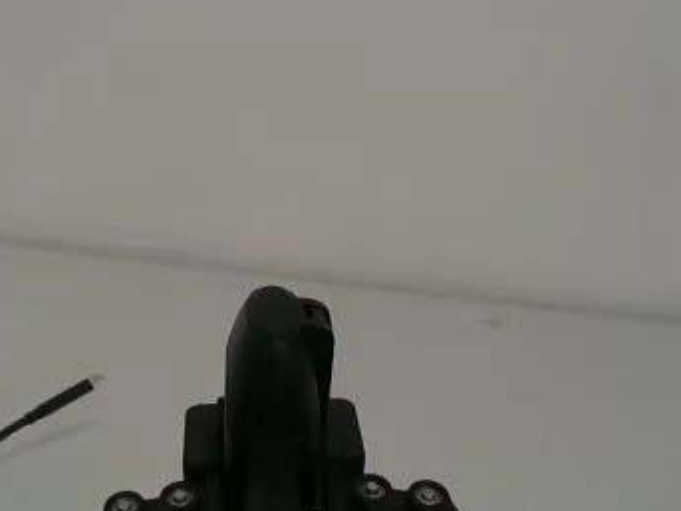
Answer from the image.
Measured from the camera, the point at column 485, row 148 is 618 mm away.
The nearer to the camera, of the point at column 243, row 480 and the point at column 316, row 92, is the point at column 243, row 480.
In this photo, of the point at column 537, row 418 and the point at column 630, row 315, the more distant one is the point at column 630, row 315.
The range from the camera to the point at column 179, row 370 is 534 mm.
